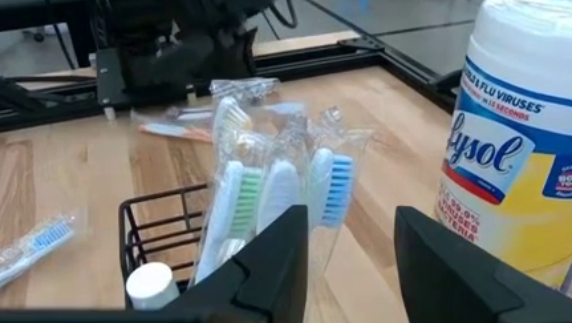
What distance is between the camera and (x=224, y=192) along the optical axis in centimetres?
15.9

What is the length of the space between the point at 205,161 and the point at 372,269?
22.8 cm

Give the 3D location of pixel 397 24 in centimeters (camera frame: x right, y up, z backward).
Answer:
(95.8, 117.4, -361.5)

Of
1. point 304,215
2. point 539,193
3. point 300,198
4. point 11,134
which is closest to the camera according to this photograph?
point 304,215

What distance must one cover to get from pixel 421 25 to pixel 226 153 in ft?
12.557

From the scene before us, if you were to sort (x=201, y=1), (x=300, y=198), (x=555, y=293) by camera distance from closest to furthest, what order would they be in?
(x=555, y=293), (x=300, y=198), (x=201, y=1)

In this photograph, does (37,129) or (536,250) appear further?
(37,129)

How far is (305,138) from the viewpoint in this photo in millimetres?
153

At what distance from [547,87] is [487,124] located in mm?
40

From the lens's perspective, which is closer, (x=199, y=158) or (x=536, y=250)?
(x=536, y=250)

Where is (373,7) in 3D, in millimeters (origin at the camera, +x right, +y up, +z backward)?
(848, 1488, -4076)

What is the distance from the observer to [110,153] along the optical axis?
50.5cm

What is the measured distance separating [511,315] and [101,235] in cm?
39.5

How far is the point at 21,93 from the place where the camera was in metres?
0.547

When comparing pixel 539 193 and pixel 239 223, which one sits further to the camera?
pixel 539 193

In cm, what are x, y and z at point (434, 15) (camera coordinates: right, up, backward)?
(137.1, 134.6, -385.5)

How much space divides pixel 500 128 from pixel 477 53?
45 mm

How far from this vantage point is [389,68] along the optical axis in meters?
0.687

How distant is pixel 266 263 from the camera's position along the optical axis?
0.075m

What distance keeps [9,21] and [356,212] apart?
80.6cm

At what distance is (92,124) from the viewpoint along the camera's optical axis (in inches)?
22.25

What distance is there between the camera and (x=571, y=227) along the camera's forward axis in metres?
0.246

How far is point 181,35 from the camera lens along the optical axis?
1.348 feet
